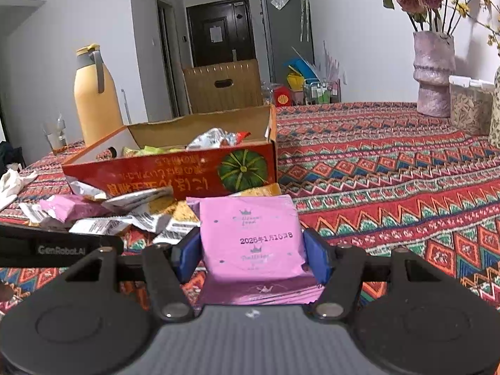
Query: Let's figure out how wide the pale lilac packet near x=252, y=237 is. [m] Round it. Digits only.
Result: 0.05
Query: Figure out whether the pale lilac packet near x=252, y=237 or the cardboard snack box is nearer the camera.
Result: pale lilac packet
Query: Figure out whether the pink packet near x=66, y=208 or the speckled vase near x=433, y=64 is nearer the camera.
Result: pink packet
